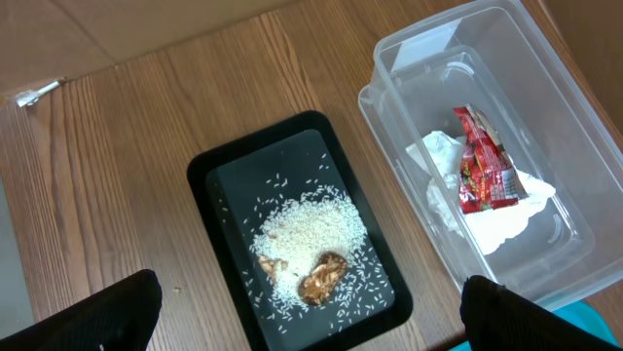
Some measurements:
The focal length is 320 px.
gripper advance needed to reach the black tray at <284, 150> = 32.4 centimeters
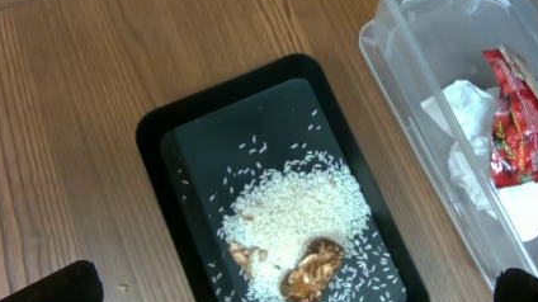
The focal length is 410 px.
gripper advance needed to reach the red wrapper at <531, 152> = 24.8 centimeters
